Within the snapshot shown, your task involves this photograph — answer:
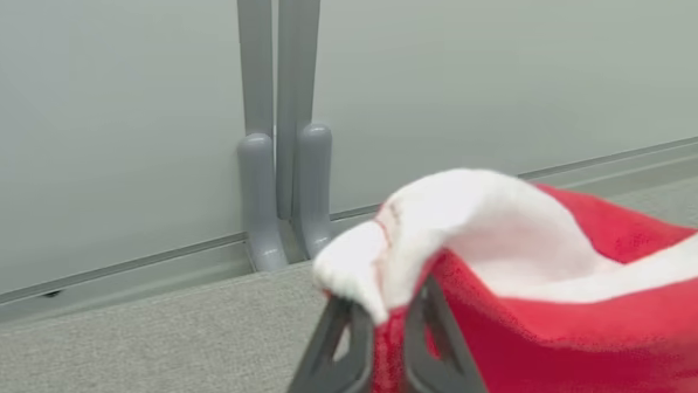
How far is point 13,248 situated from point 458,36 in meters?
0.543

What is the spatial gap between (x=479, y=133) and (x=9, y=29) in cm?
54.3

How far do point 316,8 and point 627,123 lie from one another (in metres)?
0.566

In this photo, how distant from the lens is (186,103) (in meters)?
0.593

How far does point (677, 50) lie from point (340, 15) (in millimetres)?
516

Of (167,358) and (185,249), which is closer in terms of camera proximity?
(167,358)

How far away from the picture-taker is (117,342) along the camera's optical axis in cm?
30.7

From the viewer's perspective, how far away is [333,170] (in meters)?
0.736

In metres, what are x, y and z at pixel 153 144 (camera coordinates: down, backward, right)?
(-0.053, -0.609, -0.201)

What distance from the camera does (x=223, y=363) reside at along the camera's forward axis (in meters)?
0.302

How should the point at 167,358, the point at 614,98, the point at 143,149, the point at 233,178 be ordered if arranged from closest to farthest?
1. the point at 167,358
2. the point at 143,149
3. the point at 233,178
4. the point at 614,98

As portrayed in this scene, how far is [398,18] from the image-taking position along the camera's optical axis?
0.607 meters

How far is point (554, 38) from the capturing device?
70.1cm

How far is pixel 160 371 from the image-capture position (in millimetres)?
295

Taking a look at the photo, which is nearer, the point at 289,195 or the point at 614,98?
the point at 289,195

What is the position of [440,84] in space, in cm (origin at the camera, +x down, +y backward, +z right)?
(-13.1, -69.3, 10.9)

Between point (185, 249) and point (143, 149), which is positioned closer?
point (143, 149)

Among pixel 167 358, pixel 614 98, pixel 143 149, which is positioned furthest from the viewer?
pixel 614 98

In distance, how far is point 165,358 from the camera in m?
0.302

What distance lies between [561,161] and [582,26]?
0.253m

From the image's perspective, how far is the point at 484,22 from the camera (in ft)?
2.126

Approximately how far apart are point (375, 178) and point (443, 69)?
0.170m

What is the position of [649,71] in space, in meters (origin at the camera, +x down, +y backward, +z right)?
(-0.176, -0.815, 0.426)
